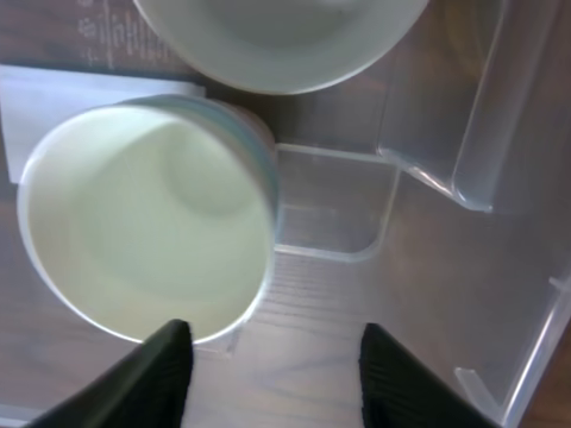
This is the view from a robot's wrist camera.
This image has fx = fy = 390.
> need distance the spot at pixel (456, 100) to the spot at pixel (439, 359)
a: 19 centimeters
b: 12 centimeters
a
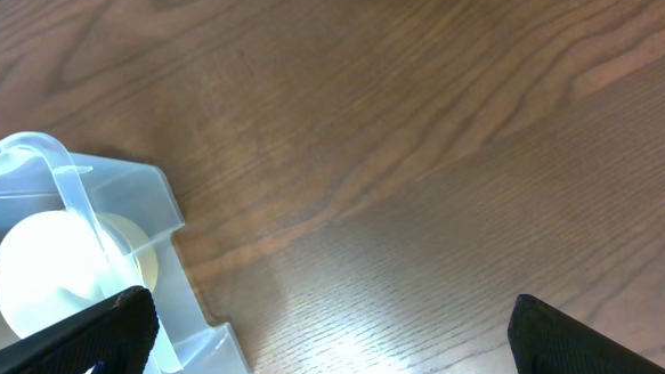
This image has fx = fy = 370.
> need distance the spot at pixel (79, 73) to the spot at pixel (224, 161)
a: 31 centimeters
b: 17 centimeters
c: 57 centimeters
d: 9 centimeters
b
